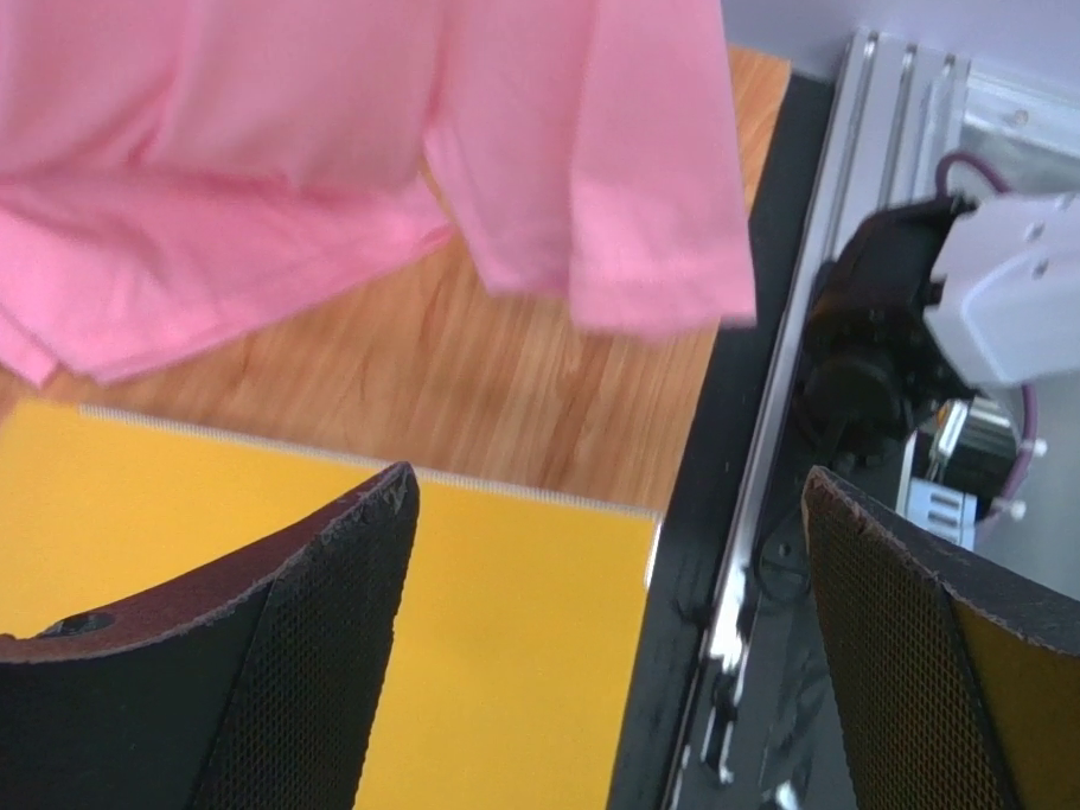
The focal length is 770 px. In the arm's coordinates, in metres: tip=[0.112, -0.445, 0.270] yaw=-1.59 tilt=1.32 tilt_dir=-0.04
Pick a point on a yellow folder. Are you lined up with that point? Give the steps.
Yellow folder: pixel (114, 497)
Where the gripper would land if it went straight down: (579, 608)
Gap right in the image ≈ -0.187 m
Gap up in the image ≈ 0.043 m
Image right, in the arm's axes = (cos(yaw), sin(yaw)) = (cos(-1.59), sin(-1.59)) = (-0.019, -1.000)
Image up, in the arm's axes = (-sin(yaw), cos(yaw)) = (1.000, -0.019)
Move = gap right × image right + gap up × image up = -0.187 × (-0.019, -1.000) + 0.043 × (1.000, -0.019) = (0.047, 0.186) m
Target = tip + move = (0.112, -0.445) + (0.047, 0.186) = (0.159, -0.259) m
Length of the move = √(0.047² + 0.186²) = 0.192 m
Lined up (within 0.02 m)? 0.192 ≥ 0.02, so no
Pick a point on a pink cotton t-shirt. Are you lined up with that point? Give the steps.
Pink cotton t-shirt: pixel (104, 215)
Where the gripper would land if it went straight down: (579, 608)
Gap right in the image ≈ -0.266 m
Gap up in the image ≈ 0.220 m
Image right, in the arm's axes = (cos(yaw), sin(yaw)) = (cos(-1.59), sin(-1.59)) = (-0.019, -1.000)
Image up, in the arm's axes = (-sin(yaw), cos(yaw)) = (1.000, -0.019)
Move = gap right × image right + gap up × image up = -0.266 × (-0.019, -1.000) + 0.220 × (1.000, -0.019) = (0.225, 0.262) m
Target = tip + move = (0.112, -0.445) + (0.225, 0.262) = (0.337, -0.183) m
Length of the move = √(0.225² + 0.262²) = 0.345 m
Lined up (within 0.02 m)? 0.345 ≥ 0.02, so no
